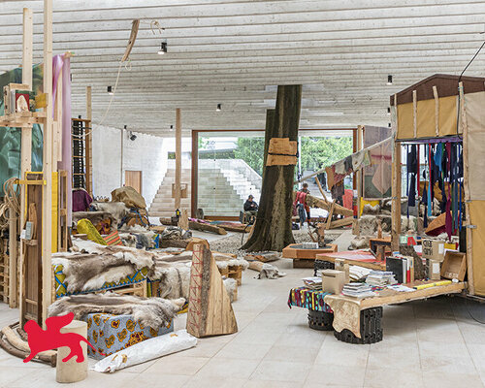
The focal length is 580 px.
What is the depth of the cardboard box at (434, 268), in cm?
596.5
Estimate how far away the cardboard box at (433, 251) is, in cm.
611.3
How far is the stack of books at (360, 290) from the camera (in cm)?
507.8
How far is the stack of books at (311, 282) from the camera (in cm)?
560.7
